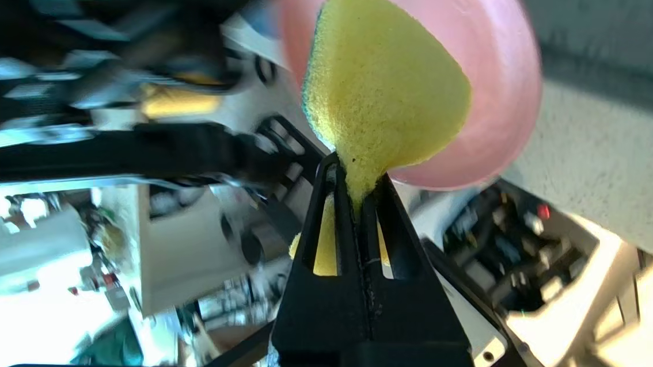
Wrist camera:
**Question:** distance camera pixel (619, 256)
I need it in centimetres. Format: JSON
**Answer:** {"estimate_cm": 84}

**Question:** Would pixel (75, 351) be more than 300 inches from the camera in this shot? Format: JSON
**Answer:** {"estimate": false}

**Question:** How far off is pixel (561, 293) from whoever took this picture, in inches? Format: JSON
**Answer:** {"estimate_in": 38}

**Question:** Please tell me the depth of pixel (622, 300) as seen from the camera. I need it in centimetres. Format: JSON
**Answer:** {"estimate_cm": 89}

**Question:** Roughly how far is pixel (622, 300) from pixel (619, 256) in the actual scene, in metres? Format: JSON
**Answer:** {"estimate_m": 0.12}

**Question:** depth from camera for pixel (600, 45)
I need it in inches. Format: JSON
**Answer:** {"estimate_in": 12}

